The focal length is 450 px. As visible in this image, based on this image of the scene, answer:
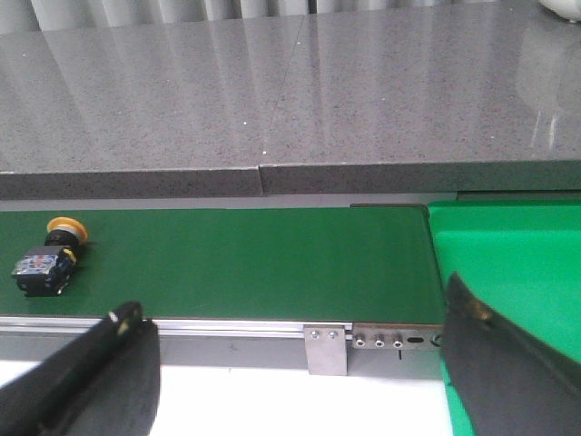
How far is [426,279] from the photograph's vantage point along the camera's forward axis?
386 millimetres

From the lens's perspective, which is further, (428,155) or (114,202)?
(114,202)

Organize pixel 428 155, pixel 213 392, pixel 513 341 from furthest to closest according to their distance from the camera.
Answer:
pixel 428 155
pixel 213 392
pixel 513 341

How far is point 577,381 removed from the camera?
73mm

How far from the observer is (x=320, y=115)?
1.948 ft

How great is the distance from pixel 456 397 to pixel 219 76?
1.927 feet

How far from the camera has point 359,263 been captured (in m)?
0.41

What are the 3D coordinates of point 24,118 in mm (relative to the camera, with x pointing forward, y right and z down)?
(671, -390, -132)

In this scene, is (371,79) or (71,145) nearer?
(71,145)

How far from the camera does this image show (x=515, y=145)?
49.1 centimetres

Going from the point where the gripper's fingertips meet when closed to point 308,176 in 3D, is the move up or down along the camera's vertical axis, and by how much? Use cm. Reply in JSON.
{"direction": "up", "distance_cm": 6.7}

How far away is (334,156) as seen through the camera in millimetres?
509

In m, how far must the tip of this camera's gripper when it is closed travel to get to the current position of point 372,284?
0.28

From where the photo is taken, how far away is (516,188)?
487 millimetres

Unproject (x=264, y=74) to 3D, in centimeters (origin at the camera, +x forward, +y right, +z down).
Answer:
(72.9, -3.7, -21.6)

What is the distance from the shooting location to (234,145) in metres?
0.55

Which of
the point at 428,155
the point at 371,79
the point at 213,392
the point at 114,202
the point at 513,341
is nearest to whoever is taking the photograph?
the point at 513,341

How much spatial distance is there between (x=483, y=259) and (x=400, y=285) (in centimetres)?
15.8

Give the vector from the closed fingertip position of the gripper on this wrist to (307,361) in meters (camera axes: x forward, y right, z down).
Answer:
(0.296, 0.015, 0.109)

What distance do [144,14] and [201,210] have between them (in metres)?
0.76

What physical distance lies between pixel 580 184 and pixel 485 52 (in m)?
0.33

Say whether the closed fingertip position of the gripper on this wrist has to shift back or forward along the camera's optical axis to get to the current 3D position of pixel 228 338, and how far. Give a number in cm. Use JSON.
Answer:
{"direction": "forward", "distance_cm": 26.4}

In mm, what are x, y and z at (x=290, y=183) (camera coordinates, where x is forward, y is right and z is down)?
(517, 4, -27)

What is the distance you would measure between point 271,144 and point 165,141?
14.1 cm

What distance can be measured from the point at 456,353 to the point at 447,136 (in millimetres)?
452

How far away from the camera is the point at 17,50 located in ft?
3.19
